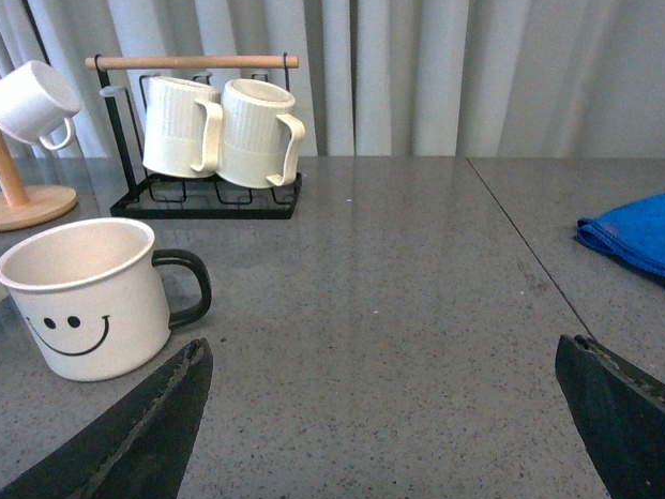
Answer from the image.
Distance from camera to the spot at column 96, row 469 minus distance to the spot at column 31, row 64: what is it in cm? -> Around -40 cm, I think.
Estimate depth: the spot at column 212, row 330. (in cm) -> Roughly 34 cm from the viewpoint.
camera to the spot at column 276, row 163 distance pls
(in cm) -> Its depth is about 47 cm.
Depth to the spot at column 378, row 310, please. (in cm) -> That's 36 cm.
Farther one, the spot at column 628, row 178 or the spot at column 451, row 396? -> The more distant is the spot at column 628, row 178.
